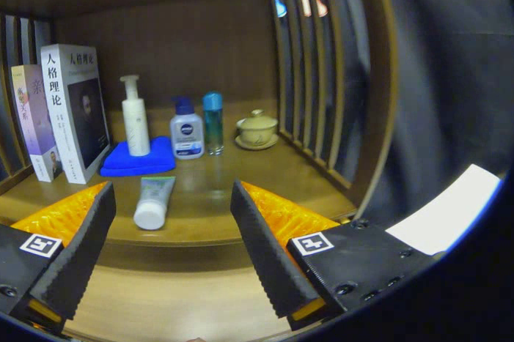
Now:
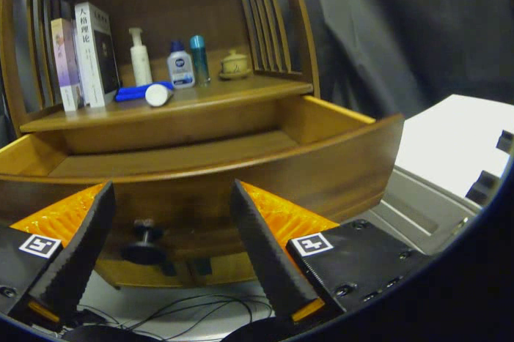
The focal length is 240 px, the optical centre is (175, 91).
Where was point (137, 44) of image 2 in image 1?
[132, 97]
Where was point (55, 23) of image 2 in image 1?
[16, 72]
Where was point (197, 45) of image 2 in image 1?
[212, 106]
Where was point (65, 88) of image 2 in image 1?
[35, 156]
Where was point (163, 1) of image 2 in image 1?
[173, 28]
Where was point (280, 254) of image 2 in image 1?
on the gripper
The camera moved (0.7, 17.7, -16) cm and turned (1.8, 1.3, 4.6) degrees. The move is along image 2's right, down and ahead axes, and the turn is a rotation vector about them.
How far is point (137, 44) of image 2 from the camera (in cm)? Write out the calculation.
In image 1: (132, 97)
Lens distortion: too large to triangulate
Depth by eye ≈ 62.1 cm
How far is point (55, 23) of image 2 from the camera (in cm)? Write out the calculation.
In image 1: (16, 72)
Lens distortion: too large to triangulate
Depth by eye ≈ 49.1 cm
